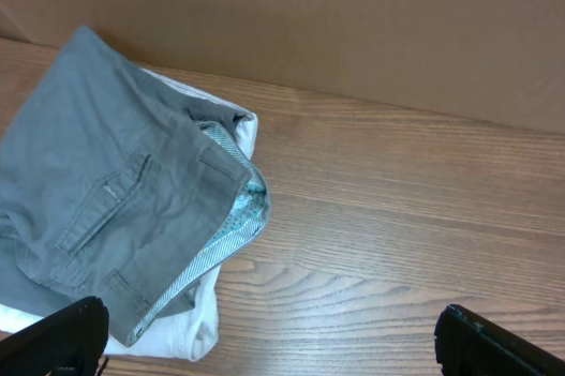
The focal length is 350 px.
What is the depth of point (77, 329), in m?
0.081
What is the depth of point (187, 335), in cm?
33.2
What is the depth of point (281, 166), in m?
0.456
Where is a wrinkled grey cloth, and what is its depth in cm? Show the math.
Pixel: (107, 191)
Endpoints: (31, 312), (193, 97)
Apparent span = √((193 - 31)² + (312 - 97)²) = 269 px
Actual span ≈ 27.3 cm
Depth = focal length × actual span / apparent span = 350 × 27.3 / 269 = 35.5 cm
